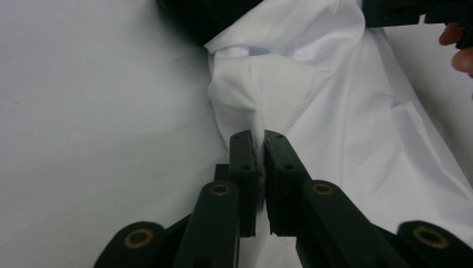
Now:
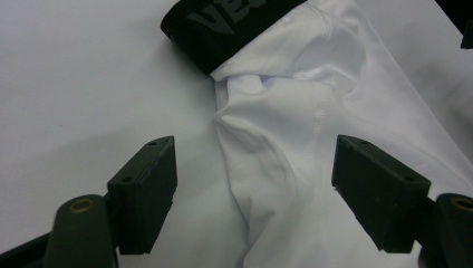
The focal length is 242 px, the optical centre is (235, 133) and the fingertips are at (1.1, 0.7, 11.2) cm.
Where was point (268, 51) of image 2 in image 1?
[272, 21]
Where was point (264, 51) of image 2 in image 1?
[269, 21]
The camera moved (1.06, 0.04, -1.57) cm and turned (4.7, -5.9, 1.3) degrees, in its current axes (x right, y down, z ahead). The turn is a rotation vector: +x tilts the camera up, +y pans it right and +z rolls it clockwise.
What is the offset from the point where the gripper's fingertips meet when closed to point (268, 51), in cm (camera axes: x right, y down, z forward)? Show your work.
Same point in image 1: (272, 21)
Lens distortion: small
Corrected for the turn = (272, 21) rotated by (-4.7, 5.9, -1.3) degrees = (294, 41)
Parallax in x = 294 - 268 = 26 px
Pixels from centre = 294 - 235 = 59 px
Depth = (focal length × move right - pixels from centre × move ahead) / parallax = (242 × 1.06 - 59 × (-1.57)) / 26 = (256.52 - (-92.63)) / 26 = 349.15 / 26 = 13.4 cm
Right of the camera = (x - centre x) × depth / focal length = (268 - 235) × 13.4 / 242 = 1.8 cm
Down from the camera = (y - centre y) × depth / focal length = (51 - 133) × 13.4 / 242 = -4.5 cm
Offset = (right, down, depth) - fingertips = (1.8, -4.5, 13.4) - (1.1, 0.7, 11.2) = (0.7, -5.2, 2.2) cm
Between the fingers? no
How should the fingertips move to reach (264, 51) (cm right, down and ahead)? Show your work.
Same point in image 1: (269, 21)
Lens distortion: small
Corrected for the turn = (269, 21) rotated by (-4.7, 5.9, -1.3) degrees = (291, 41)
Parallax in x = 291 - 264 = 27 px
Pixels from centre = 291 - 235 = 56 px
Depth = (focal length × move right - pixels from centre × move ahead) / parallax = (242 × 1.06 - 56 × (-1.57)) / 27 = (256.52 - (-87.92)) / 27 = 344.44 / 27 = 12.8 cm
Right of the camera = (x - centre x) × depth / focal length = (264 - 235) × 12.8 / 242 = 1.5 cm
Down from the camera = (y - centre y) × depth / focal length = (51 - 133) × 12.8 / 242 = -4.3 cm
Offset = (right, down, depth) - fingertips = (1.5, -4.3, 12.8) - (1.1, 0.7, 11.2) = (0.4, -5.0, 1.6) cm
Between the fingers? no
